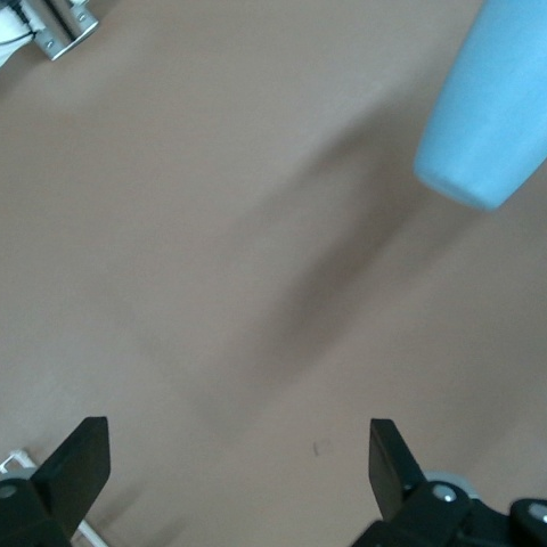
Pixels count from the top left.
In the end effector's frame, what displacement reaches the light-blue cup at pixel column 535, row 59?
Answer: 6.3 in to the right / 7.0 in up / 3.8 in forward
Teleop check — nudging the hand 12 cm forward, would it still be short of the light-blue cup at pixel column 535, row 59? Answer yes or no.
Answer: no
